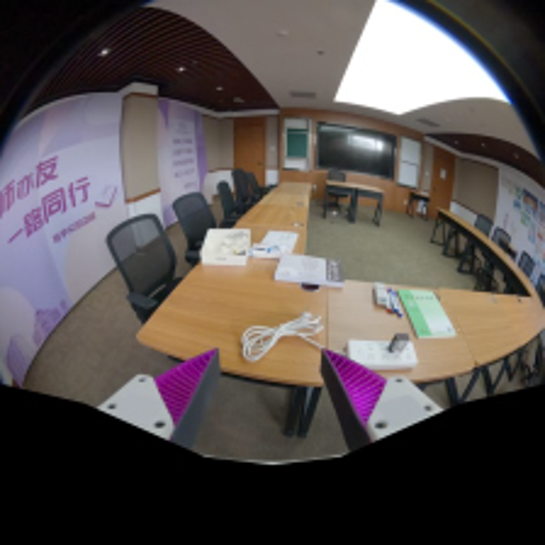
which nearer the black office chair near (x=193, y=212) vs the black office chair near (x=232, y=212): The black office chair near (x=193, y=212)
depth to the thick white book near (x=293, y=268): 91.0 cm
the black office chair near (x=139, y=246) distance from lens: 113.7 cm
